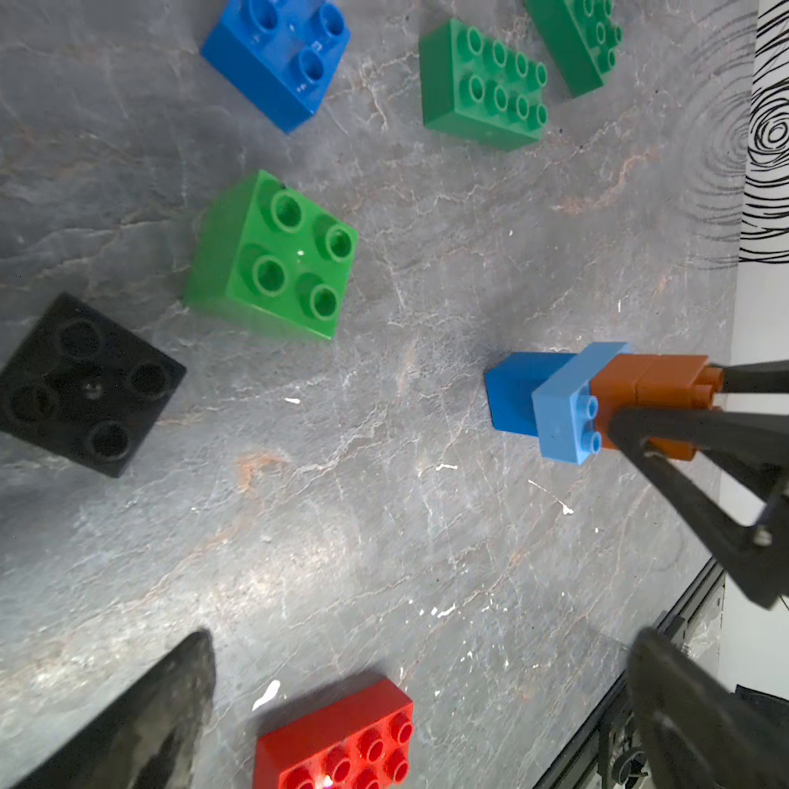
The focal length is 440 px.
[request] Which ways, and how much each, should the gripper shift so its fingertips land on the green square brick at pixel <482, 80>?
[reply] 1.1 in to the right, then 4.6 in up, then 6.4 in forward
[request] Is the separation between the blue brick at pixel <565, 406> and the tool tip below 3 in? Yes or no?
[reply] no
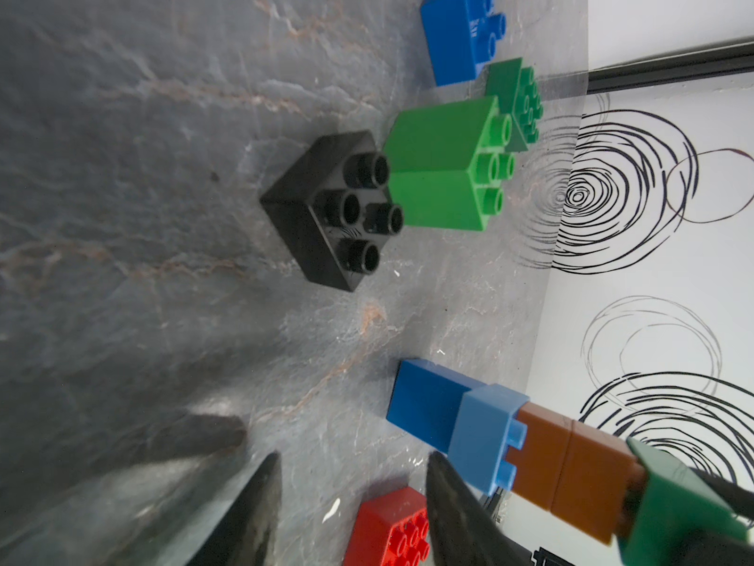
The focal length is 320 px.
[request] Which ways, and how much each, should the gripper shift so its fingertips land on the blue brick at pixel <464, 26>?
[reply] 1.8 in to the right, then 4.7 in up, then 3.8 in forward
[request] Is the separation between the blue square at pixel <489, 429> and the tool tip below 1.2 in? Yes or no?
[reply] no
